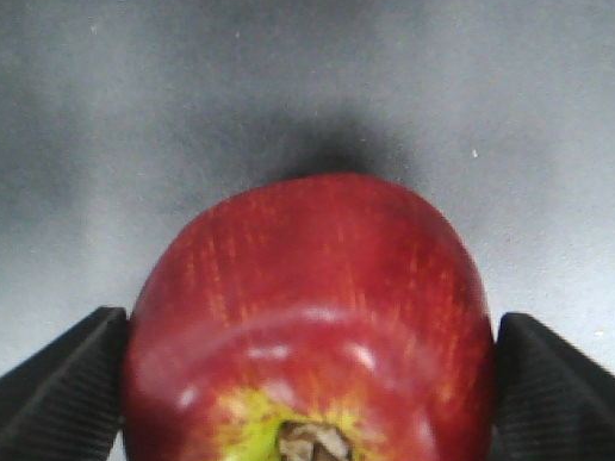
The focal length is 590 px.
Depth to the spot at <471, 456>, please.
Approximately 3 inches

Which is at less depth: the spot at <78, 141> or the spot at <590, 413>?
The spot at <590, 413>

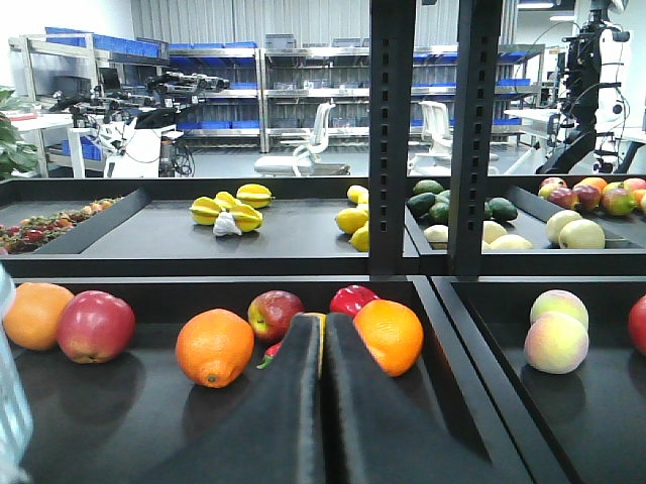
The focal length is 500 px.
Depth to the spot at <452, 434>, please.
Approximately 20 inches

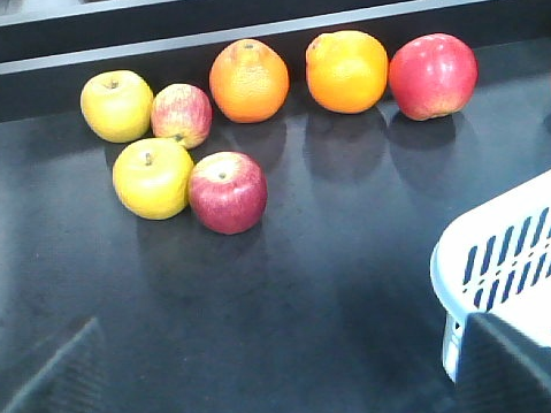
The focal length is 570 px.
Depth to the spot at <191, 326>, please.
Approximately 20 inches

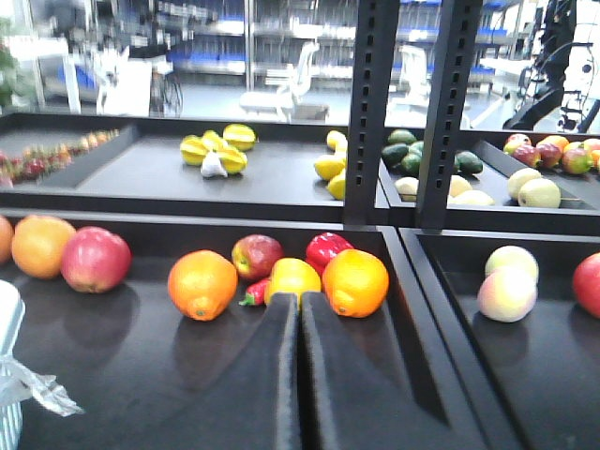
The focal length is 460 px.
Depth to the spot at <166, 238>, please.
Approximately 31 inches

